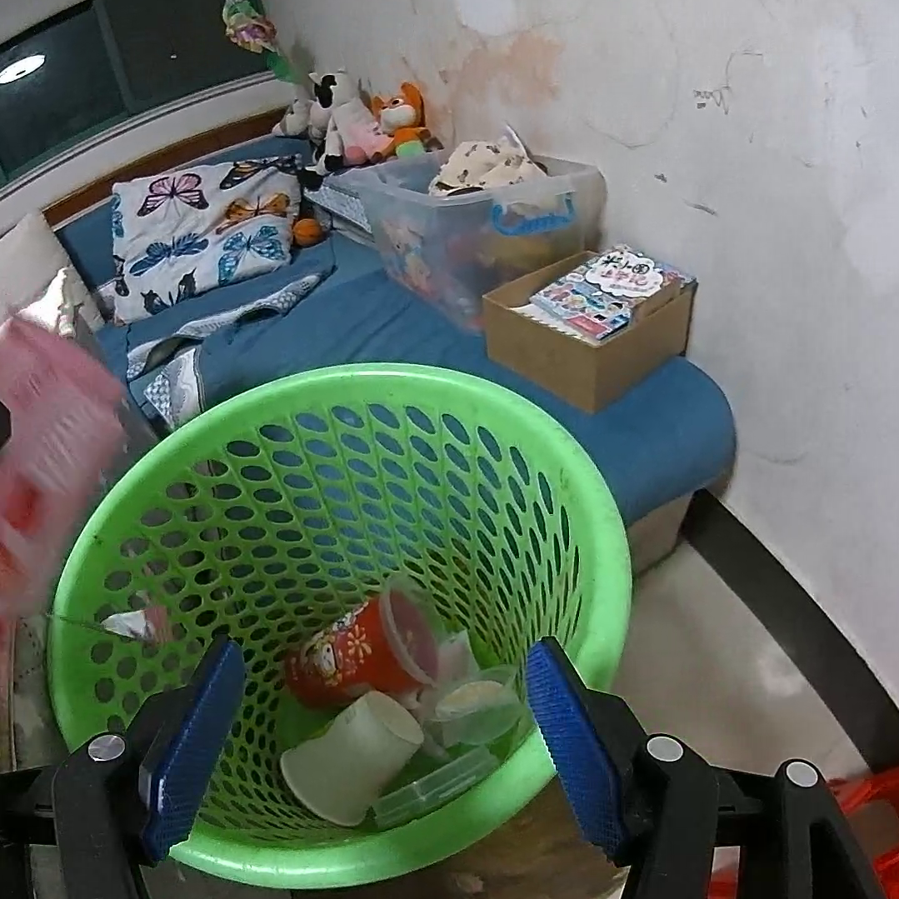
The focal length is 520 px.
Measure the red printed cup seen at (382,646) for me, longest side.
The longest visible dimension of the red printed cup seen at (382,646) is 120 mm.
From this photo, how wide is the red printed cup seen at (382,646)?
Side to side, the width of the red printed cup seen at (382,646) is about 67 mm.
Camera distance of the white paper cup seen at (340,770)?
As far as I can tell, the white paper cup seen at (340,770) is 316 mm from the camera.
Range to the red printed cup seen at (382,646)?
The depth of the red printed cup seen at (382,646) is 343 mm.
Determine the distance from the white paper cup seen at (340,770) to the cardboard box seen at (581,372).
A straight line from the white paper cup seen at (340,770) to the cardboard box seen at (581,372) would be 537 mm long.
